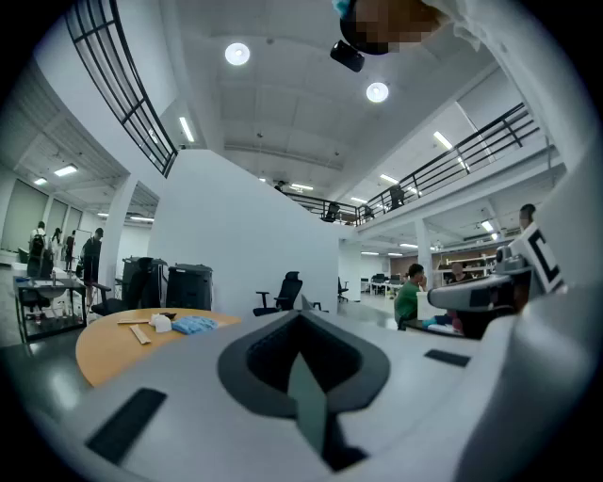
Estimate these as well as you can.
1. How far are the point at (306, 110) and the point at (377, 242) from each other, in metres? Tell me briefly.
About 5.43 meters.
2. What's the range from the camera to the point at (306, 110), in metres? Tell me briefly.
Depth: 3.55 meters.
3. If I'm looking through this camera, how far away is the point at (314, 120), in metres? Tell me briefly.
Somewhere near 3.88 meters.
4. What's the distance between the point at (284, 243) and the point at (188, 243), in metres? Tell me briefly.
Roughly 1.73 meters.
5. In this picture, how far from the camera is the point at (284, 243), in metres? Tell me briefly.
About 2.69 meters from the camera.
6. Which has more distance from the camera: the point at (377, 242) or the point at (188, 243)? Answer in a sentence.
The point at (377, 242) is deeper.
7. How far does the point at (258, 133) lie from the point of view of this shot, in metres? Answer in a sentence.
The depth is 3.81 meters.
